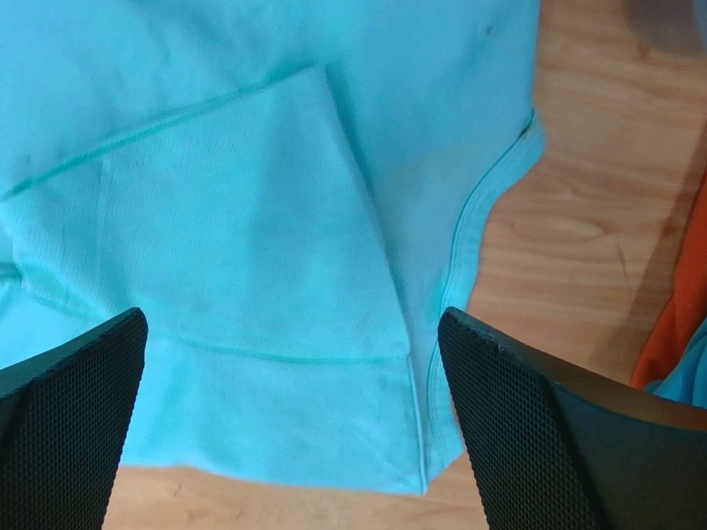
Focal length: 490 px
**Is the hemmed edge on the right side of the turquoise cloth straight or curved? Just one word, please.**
Curved

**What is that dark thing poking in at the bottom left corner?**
It is one of the gripper's fingers, with a dark textured surface.

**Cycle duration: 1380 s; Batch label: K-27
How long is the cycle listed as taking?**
The cycle duration is listed as 1380 s.

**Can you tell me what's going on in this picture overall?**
A turquoise garment lies on a light wood-look surface, with part of it folded over on itself. Two dark, textured gripper fingers reach in from the bottom corners. Some orange and blue material is partly visible at the right edge.

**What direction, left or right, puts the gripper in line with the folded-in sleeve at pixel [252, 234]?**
Left

